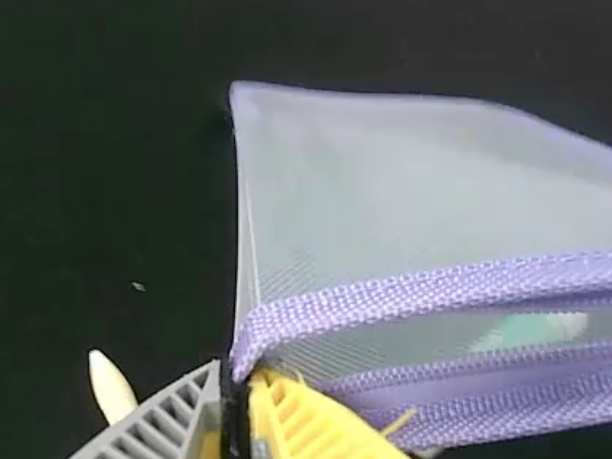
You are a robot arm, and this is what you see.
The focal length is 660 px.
(1) I'd like the distance from the camera to point [18, 344].
Solution: 28.9 cm
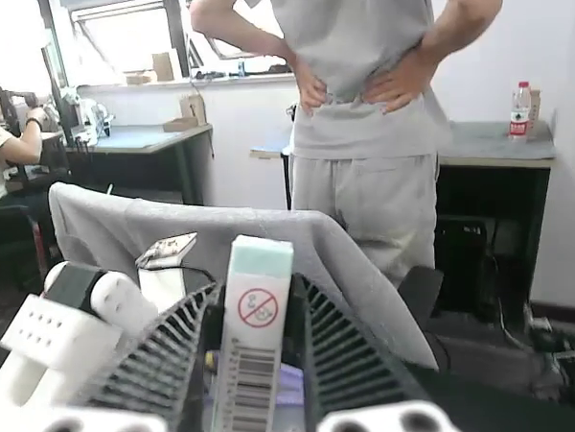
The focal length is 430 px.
(2) I'd like the distance from the camera to point [478, 333].
Solution: 167.7 cm
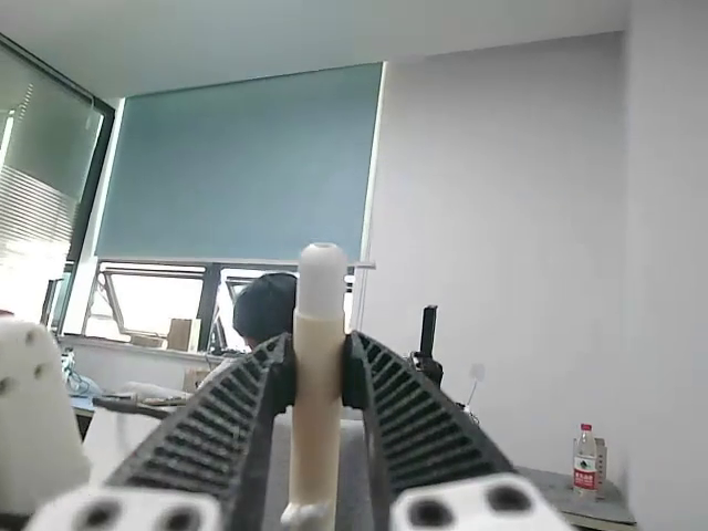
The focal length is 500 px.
(3) I'd like the distance from the camera to point [467, 301].
Solution: 203.4 cm
